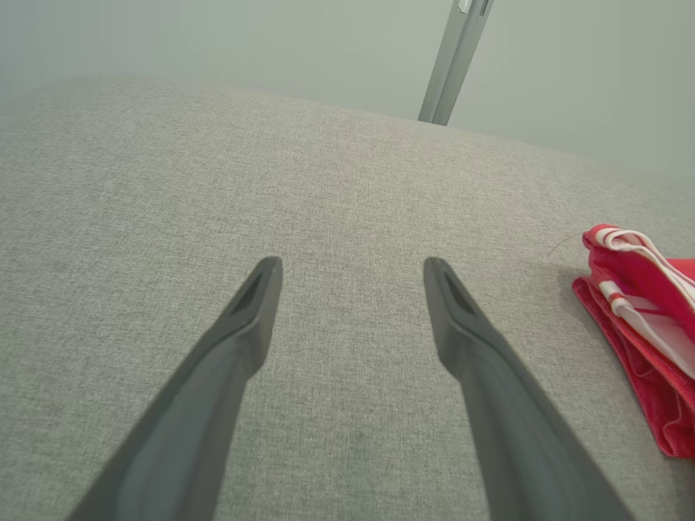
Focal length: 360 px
How much distance separates the camera from the point at (x=326, y=380)? Reply in plain English.
The camera is separated from the point at (x=326, y=380) by 17.0 cm.
Between the point at (x=175, y=20) and the point at (x=408, y=245), what's the distance? Reply in plain English.
The vector from the point at (x=175, y=20) to the point at (x=408, y=245) has a length of 69.3 cm.
Quick one: depth of the point at (x=489, y=417)? Reply in plain English.
The point at (x=489, y=417) lies at roughly 6.6 cm from the camera.
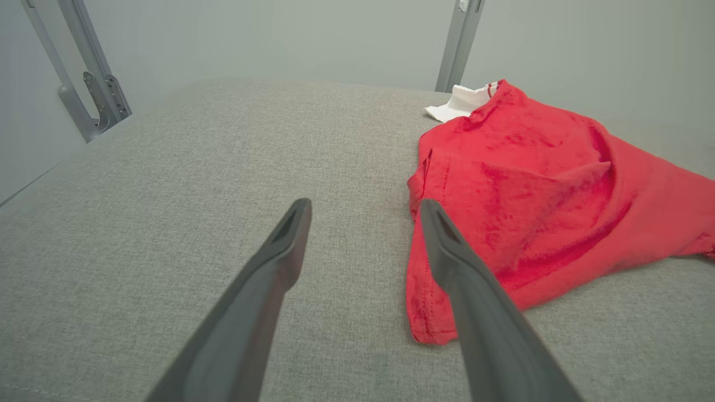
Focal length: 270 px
How much distance separates the camera from the point at (x=600, y=199)? Reply in plain English.
The camera is separated from the point at (x=600, y=199) by 22.8 cm.
Between the point at (x=579, y=61) and the point at (x=218, y=191), what's the distance? Reply in plain English.
The vector from the point at (x=579, y=61) to the point at (x=218, y=191) has a length of 94.4 cm.
Quick one: depth of the garment located at (x=536, y=190)? Reply in plain English.
The garment located at (x=536, y=190) lies at roughly 19.4 cm from the camera.
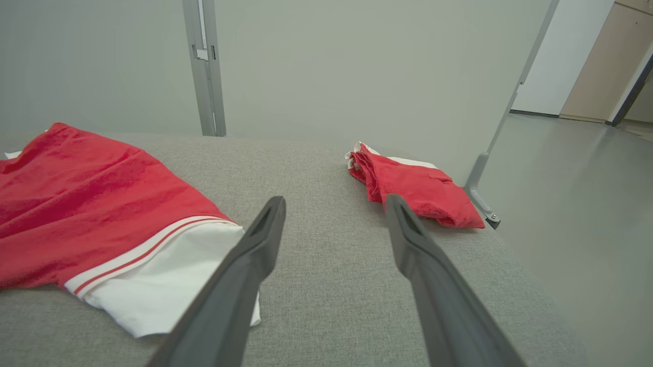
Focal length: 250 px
How much distance separates the camera from the point at (x=178, y=175)? Reply in plain English.
The camera is separated from the point at (x=178, y=175) by 34.3 cm.
Between the point at (x=343, y=303) and the point at (x=161, y=87), what's the distance? Reply in plain English.
The vector from the point at (x=343, y=303) to the point at (x=161, y=87) has a length of 80.0 cm.
Quick one: depth of the white sleeve located at (x=169, y=285)? Reply in plain English.
The white sleeve located at (x=169, y=285) lies at roughly 20.8 cm from the camera.
